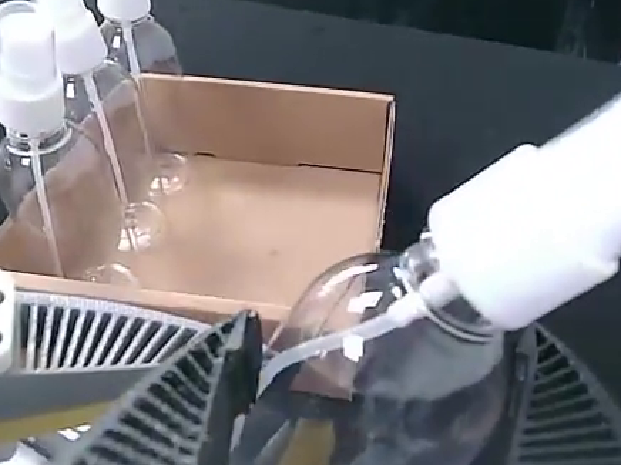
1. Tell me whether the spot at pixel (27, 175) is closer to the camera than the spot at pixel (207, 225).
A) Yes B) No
A
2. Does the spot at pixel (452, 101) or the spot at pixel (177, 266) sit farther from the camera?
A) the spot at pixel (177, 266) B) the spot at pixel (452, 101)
B
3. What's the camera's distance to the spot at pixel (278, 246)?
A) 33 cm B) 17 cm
A
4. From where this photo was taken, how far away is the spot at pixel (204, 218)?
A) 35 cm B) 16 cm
A
